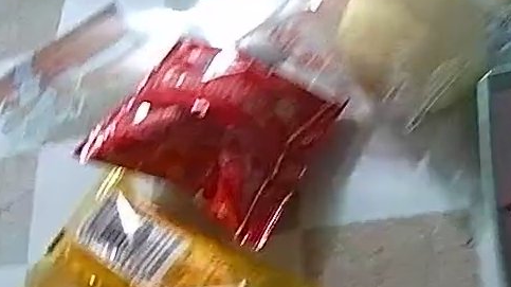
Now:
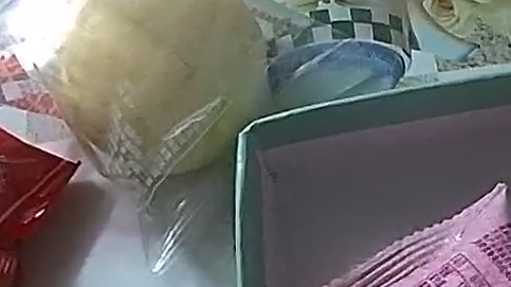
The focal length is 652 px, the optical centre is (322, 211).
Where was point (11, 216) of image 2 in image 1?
[295, 139]
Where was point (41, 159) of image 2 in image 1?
[315, 100]
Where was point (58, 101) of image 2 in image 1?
[337, 57]
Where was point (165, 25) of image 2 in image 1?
[424, 7]
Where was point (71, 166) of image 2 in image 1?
[337, 107]
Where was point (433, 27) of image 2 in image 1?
out of view
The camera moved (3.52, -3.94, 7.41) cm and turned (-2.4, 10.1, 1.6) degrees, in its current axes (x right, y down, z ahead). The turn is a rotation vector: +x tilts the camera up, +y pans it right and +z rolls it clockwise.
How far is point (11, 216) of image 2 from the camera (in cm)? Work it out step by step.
In image 1: (295, 139)
Lens distortion: too large to triangulate
Depth ≈ 17.1 cm
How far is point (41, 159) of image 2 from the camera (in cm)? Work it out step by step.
In image 1: (315, 100)
Lens distortion: too large to triangulate
Depth ≈ 17.9 cm
